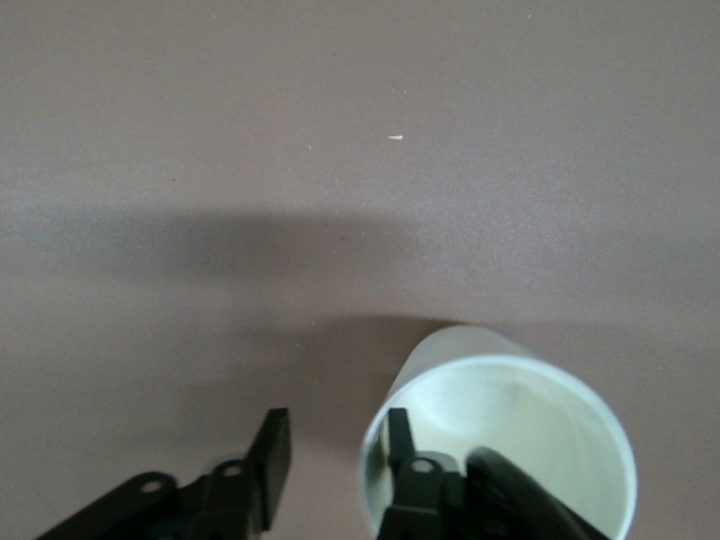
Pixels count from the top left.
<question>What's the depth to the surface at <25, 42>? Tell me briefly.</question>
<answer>I'd estimate 194 mm.</answer>
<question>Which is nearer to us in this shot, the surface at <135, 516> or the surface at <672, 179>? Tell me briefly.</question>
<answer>The surface at <135, 516>, it seems.</answer>
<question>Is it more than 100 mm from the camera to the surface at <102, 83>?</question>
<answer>yes</answer>
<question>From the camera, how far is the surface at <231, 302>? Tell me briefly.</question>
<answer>Roughly 203 mm.</answer>
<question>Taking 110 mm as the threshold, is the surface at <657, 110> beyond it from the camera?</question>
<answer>yes</answer>
